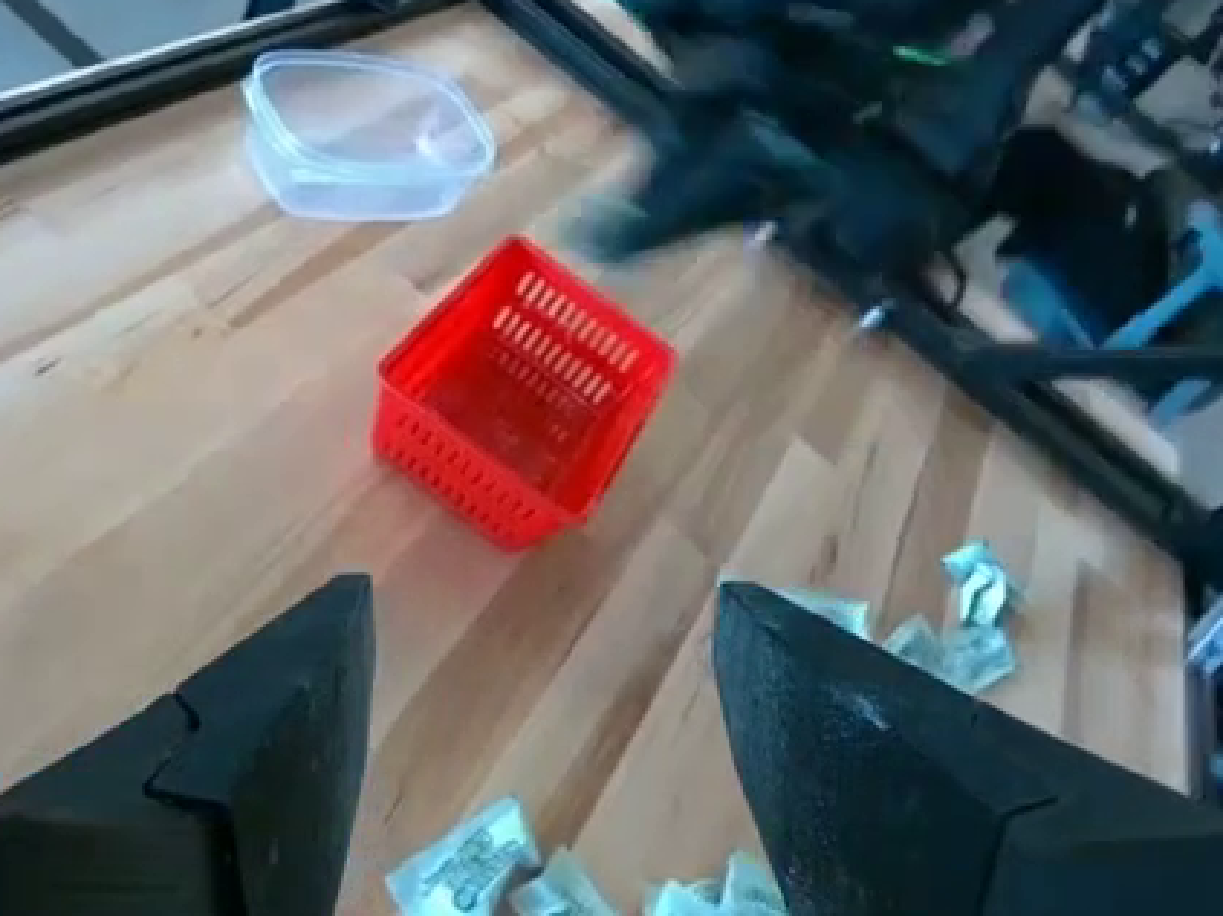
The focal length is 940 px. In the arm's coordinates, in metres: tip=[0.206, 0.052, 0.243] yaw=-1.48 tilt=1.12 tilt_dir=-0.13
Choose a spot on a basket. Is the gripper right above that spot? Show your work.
Basket: at (527, 374)
Spot straight below the gripper: below the image
Gap right in the image ≈ 0.124 m
Gap up in the image ≈ 0.326 m
Image right, in the arm's axes = (cos(yaw), sin(yaw)) = (cos(-1.48), sin(-1.48)) = (0.091, -0.996)
Image up, in the arm's axes = (-sin(yaw), cos(yaw)) = (0.996, 0.091)
Move = gap right × image right + gap up × image up = 0.124 × (0.091, -0.996) + 0.326 × (0.996, 0.091) = (0.336, -0.094) m
New position = tip + move = (0.206, 0.052) + (0.336, -0.094) = (0.542, -0.042) m
Length of the move = √(0.336² + (-0.094)²) = 0.349 m
Lined up (within 0.02 m)? 0.349 ≥ 0.02, so no
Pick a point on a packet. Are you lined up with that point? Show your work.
Packet: at (449, 882)
Spot straight below the gripper: below the image
Gap right in the image ≈ 0.089 m
Gap up in the image ≈ 0.054 m
Image right, in the arm's axes = (cos(yaw), sin(yaw)) = (cos(-1.48), sin(-1.48)) = (0.091, -0.996)
Image up, in the arm's axes = (-sin(yaw), cos(yaw)) = (0.996, 0.091)
Move = gap right × image right + gap up × image up = 0.089 × (0.091, -0.996) + 0.054 × (0.996, 0.091) = (0.062, -0.084) m
New position = tip + move = (0.206, 0.052) + (0.062, -0.084) = (0.268, -0.032) m
Length of the move = √(0.062² + (-0.084)²) = 0.104 m
Lined up (within 0.02 m)? 0.104 ≥ 0.02, so no
